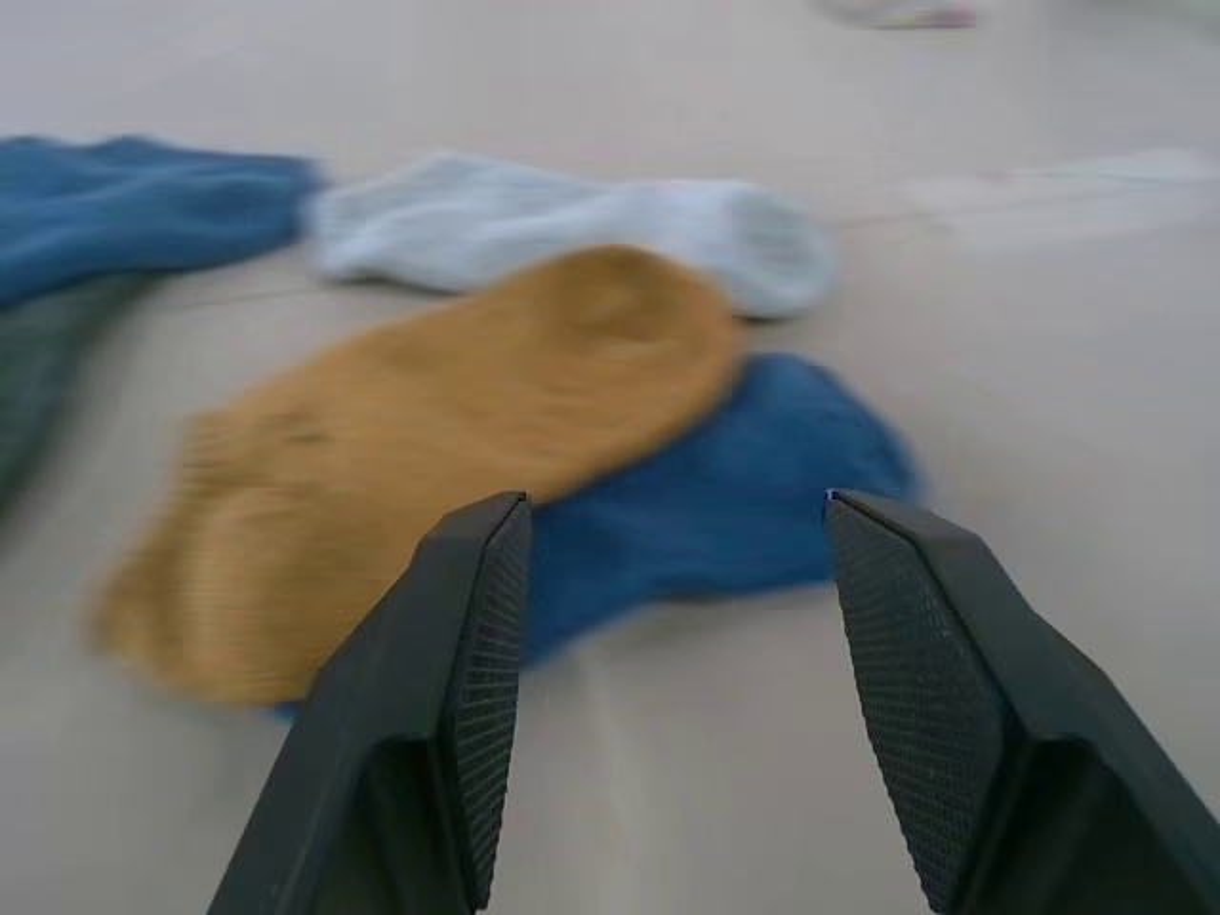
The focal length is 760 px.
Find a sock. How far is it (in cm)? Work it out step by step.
Position in the image: (447, 223)
Opposite edges: (313, 210), (829, 255)
Apparent size = √((829 - 313)² + (255 - 210)²) = 518 px
Actual size ≈ 17.2 cm
Distance from the camera = focal length × actual size / apparent size = 760 × 17.2 / 518 = 25.2 cm
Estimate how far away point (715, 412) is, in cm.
18.9
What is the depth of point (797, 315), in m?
0.24
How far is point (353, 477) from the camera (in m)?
0.15
